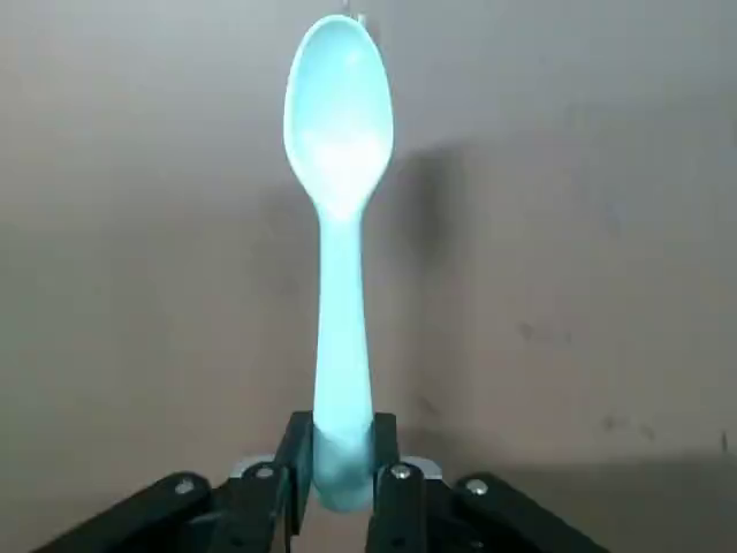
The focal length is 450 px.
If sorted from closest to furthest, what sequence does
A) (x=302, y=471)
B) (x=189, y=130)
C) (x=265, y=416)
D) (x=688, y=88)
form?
(x=302, y=471) < (x=688, y=88) < (x=189, y=130) < (x=265, y=416)

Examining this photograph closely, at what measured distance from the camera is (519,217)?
0.177 meters

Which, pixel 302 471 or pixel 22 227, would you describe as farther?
pixel 22 227

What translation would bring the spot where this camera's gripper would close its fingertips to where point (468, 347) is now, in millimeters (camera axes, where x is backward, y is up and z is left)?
(-36, 25, -51)

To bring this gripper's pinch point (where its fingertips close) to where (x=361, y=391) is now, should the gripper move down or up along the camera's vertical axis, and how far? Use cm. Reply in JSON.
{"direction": "up", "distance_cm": 2.1}

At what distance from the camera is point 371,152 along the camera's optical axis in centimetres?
13.3

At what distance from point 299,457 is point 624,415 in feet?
0.460

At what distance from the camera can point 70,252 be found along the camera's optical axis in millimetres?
223

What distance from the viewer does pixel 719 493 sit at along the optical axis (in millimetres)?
183

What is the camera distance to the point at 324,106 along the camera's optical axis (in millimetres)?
132

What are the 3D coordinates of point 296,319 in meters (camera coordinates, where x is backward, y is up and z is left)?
(-0.205, -0.019, 0.034)

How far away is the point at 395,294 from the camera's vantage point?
19.3cm

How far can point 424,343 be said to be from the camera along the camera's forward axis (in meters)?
0.195

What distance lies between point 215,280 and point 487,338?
0.126m

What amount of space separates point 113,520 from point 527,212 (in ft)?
0.531

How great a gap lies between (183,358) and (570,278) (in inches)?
7.22

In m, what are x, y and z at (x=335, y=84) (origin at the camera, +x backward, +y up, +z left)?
(-0.131, 0.057, 0.010)

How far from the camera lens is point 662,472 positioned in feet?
0.610

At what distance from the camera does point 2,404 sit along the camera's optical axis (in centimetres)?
25.2

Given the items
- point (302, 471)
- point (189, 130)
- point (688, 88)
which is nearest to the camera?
point (302, 471)

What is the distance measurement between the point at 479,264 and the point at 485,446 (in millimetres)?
83

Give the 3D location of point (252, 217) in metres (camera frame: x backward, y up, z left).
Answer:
(-0.199, 0.027, 0.052)

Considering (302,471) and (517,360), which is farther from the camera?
(517,360)

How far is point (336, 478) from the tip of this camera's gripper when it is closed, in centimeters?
3.0

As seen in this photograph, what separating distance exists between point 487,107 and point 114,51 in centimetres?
16.4

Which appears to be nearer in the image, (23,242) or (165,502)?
(165,502)

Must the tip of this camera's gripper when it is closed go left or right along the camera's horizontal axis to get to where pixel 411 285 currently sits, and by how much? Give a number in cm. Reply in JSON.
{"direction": "right", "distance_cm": 2.6}
